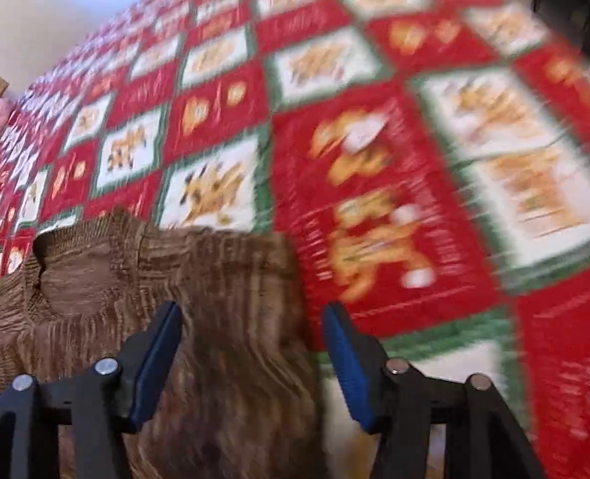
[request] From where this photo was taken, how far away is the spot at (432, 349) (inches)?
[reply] I'd say 4.2 in.
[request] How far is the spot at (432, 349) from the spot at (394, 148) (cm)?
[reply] Just about 10.3 cm.
